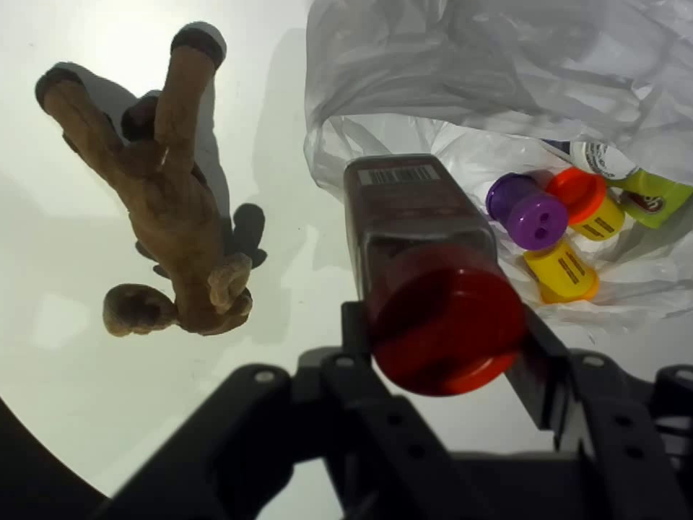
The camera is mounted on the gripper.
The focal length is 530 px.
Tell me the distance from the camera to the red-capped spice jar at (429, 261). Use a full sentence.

The estimated depth of the red-capped spice jar at (429, 261) from the camera is 14 cm.

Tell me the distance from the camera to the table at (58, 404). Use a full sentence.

The estimated depth of the table at (58, 404) from the camera is 49 cm.

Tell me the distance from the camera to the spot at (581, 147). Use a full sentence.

The estimated depth of the spot at (581, 147) from the camera is 37 cm.

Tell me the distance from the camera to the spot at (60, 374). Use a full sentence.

The estimated depth of the spot at (60, 374) from the camera is 47 cm.

